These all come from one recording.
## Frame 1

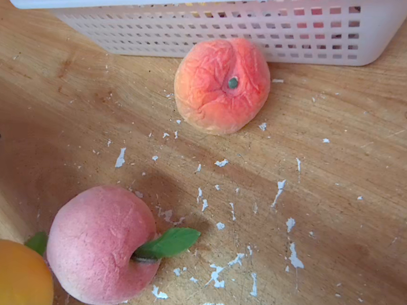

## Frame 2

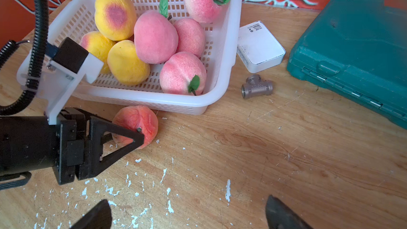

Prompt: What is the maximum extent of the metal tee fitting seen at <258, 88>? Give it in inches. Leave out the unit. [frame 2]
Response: 2.1

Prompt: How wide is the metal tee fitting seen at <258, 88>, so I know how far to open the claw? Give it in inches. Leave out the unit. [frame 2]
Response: 1.5

